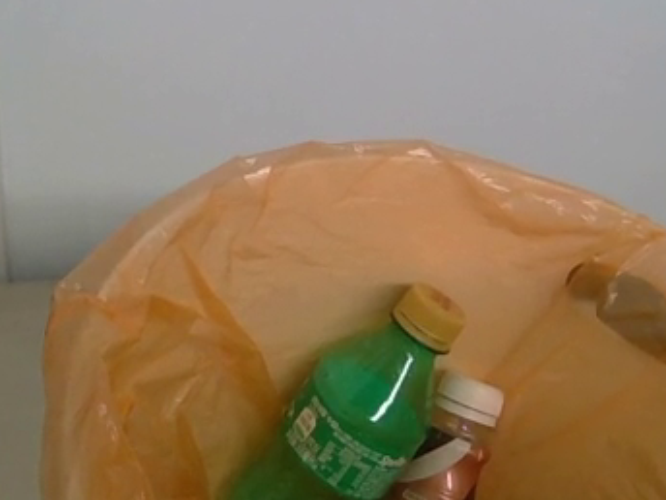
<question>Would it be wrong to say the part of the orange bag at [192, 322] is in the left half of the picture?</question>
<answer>no</answer>
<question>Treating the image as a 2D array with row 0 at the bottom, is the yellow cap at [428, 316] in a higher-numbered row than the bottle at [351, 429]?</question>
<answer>yes</answer>
